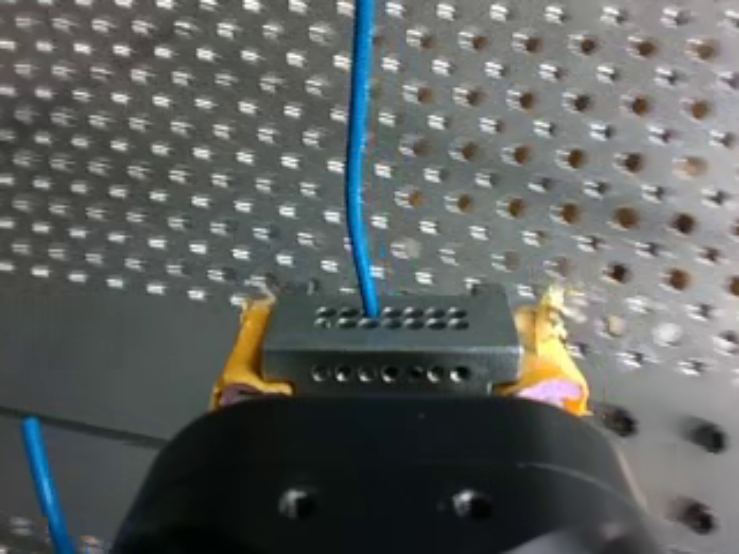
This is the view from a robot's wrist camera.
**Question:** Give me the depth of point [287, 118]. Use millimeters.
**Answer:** 284 millimeters

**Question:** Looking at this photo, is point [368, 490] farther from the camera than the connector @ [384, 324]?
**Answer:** no

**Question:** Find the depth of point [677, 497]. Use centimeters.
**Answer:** 25.3 centimeters

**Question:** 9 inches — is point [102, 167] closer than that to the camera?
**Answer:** no

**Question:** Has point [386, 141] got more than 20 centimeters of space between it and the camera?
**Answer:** yes

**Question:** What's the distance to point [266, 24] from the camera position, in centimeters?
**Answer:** 28.3 centimeters

